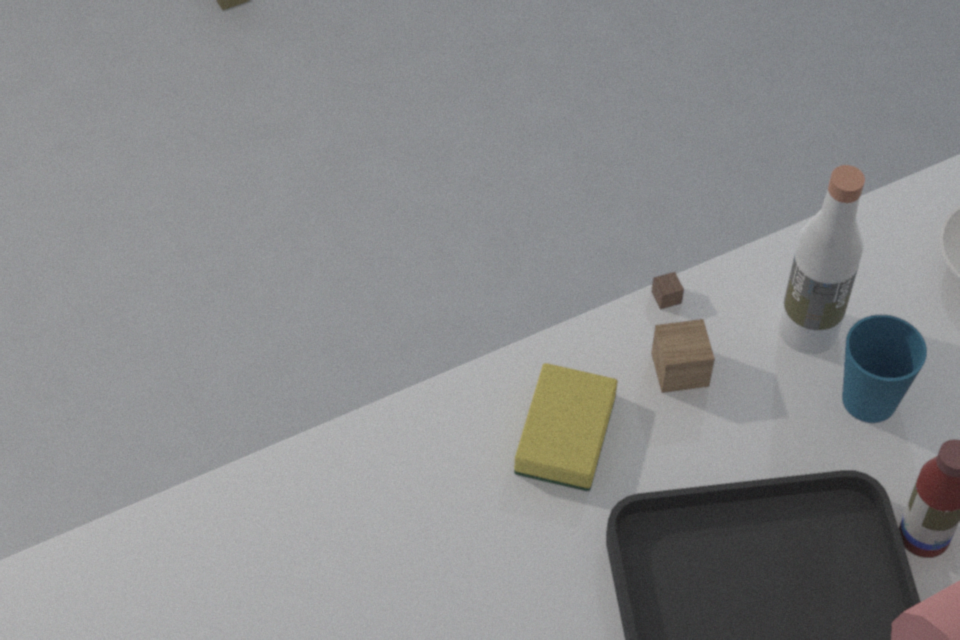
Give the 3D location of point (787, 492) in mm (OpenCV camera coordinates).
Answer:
(283, 159, 1802)

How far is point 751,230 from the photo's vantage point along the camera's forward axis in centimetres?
284.9

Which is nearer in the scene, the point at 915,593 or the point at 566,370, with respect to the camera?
the point at 915,593

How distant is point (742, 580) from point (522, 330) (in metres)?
1.02

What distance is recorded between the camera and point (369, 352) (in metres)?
2.71

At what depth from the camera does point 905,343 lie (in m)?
1.83

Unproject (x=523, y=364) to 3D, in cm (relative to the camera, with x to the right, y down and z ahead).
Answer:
(4.2, 4.3, 189.2)

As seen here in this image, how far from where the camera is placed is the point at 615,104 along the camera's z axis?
9.804ft

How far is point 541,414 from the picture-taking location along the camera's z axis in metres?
1.82

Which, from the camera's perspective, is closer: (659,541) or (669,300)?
(659,541)

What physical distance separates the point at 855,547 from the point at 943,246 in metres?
0.34

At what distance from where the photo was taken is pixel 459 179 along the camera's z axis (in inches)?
114.07

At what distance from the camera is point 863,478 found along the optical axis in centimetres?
179.1

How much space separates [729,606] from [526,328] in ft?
3.42

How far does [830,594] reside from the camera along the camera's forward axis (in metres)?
1.75

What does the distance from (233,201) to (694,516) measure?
4.134 ft

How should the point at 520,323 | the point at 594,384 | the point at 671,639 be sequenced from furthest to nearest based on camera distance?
the point at 520,323 → the point at 594,384 → the point at 671,639
